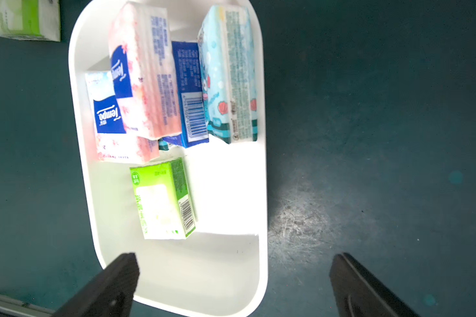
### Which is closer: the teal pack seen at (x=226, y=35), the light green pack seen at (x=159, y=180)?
The teal pack

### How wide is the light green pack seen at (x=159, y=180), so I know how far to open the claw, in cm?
5.6cm

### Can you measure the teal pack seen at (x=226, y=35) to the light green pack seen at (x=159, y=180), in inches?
5.7in

